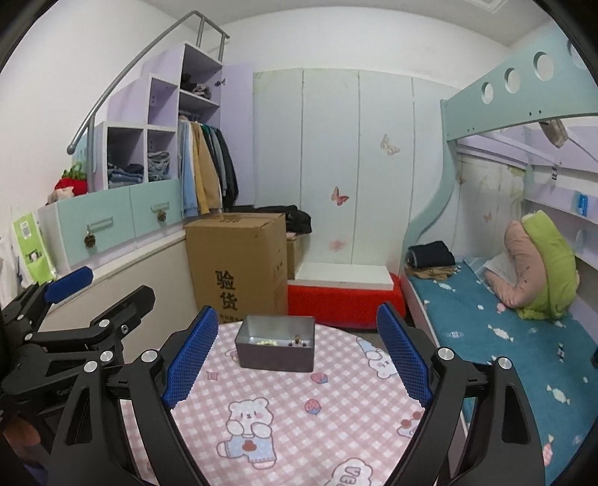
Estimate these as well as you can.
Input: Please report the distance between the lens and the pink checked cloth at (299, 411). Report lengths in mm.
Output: Around 307 millimetres.
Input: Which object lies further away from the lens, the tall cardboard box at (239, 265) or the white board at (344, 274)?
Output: Farther: the white board
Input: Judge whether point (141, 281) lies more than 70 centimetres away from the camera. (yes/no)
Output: yes
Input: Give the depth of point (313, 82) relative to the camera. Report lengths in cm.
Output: Roughly 135.7 centimetres.
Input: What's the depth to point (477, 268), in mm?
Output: About 1315 millimetres.
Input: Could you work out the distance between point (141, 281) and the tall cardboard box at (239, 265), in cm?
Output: It comes to 46.5 centimetres.
